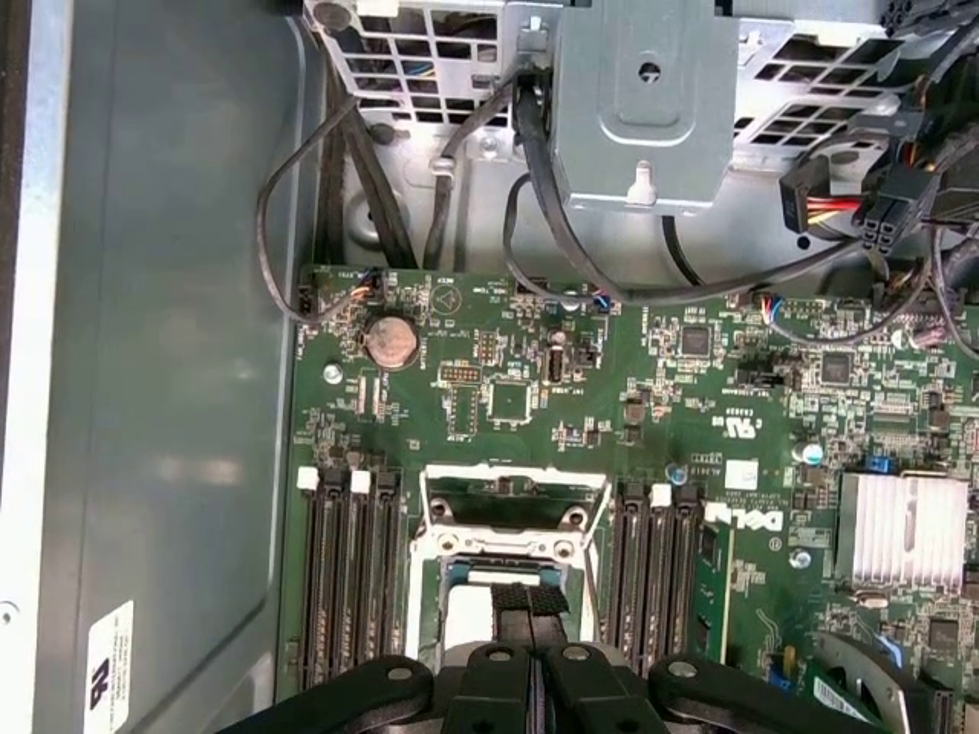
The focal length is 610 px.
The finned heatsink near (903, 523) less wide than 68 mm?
yes
